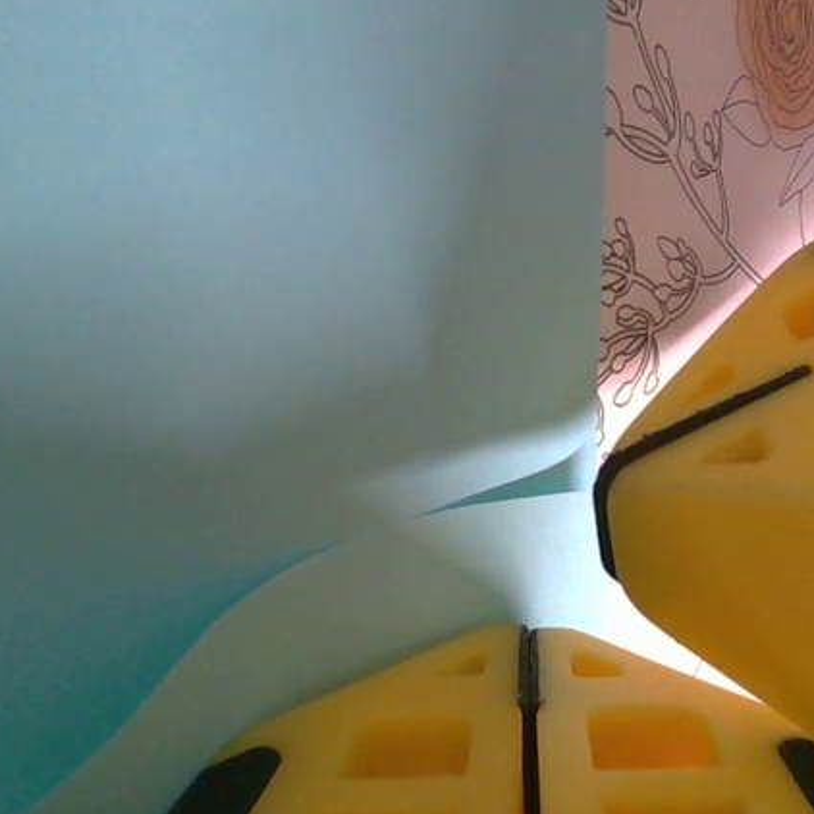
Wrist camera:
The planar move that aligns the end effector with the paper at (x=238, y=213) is twenty-five millimetres left and fifty-seven millimetres up.
